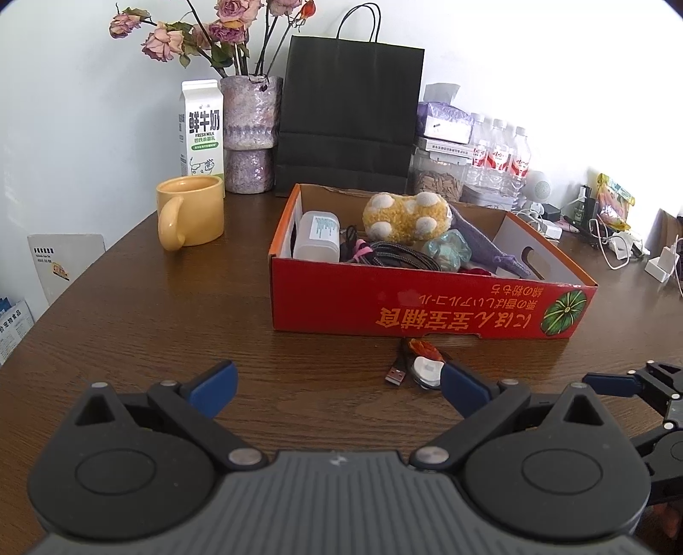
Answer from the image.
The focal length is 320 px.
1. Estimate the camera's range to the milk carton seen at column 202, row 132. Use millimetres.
That's 483 mm.
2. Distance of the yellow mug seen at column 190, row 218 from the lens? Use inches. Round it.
Close to 14 in.
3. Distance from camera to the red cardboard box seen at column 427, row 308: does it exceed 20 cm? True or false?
True.
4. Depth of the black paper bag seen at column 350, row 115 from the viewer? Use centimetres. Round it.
Roughly 53 cm.
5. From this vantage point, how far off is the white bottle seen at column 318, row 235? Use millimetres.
The camera is 287 mm from the white bottle seen at column 318, row 235.
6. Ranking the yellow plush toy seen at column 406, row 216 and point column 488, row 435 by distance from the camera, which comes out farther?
The yellow plush toy seen at column 406, row 216, I'd say.
